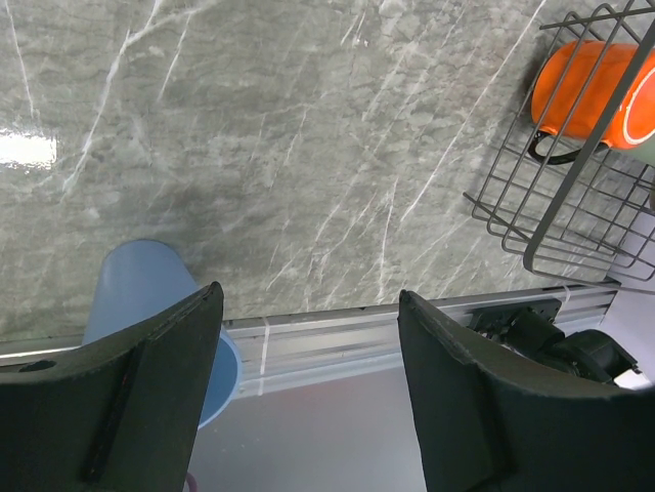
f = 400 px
distance from camera to pixel (515, 118) = 16.6 inches.
lens-to-pixel (93, 189) distance = 10.8 inches.
farther of pixel (405, 157) and pixel (139, 88) = Pixel (405, 157).
camera-to-pixel (462, 40) distance = 14.0 inches.
pixel (128, 136) camera distance = 10.6 inches.
pixel (607, 166) distance to camera = 21.1 inches.
real distance pixel (128, 136) to pixel (462, 40) = 11.5 inches.
Distance (pixel (139, 88), pixel (93, 189)) = 3.0 inches.
